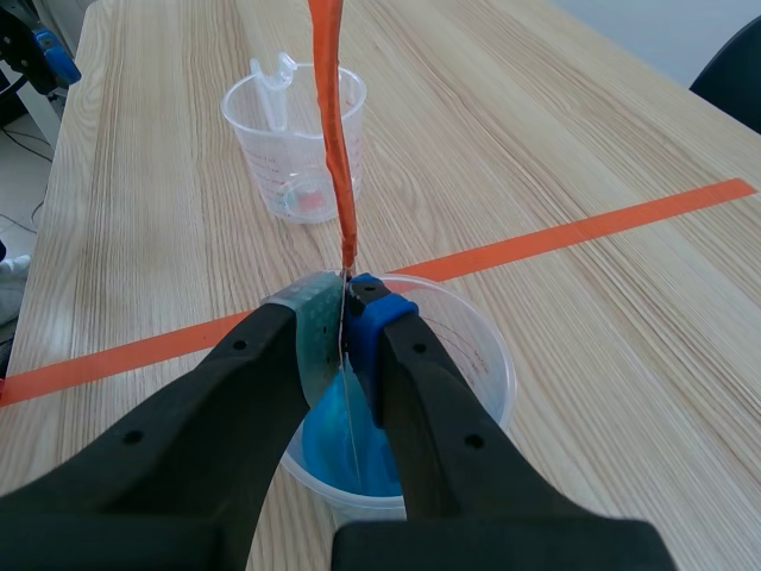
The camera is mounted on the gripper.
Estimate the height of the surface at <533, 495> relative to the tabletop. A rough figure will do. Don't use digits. Eighteen centimetres
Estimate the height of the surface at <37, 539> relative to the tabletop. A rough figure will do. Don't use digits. Nineteen centimetres
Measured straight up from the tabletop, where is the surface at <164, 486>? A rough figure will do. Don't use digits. Eighteen centimetres
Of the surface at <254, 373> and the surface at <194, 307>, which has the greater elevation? The surface at <254, 373>
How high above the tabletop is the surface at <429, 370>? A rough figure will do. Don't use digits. Seventeen centimetres
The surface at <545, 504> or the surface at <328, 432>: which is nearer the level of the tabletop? The surface at <328, 432>
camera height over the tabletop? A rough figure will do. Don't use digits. Twenty-four centimetres
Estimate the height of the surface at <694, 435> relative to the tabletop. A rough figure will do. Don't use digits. Zero centimetres
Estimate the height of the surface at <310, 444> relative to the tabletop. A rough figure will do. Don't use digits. Two centimetres
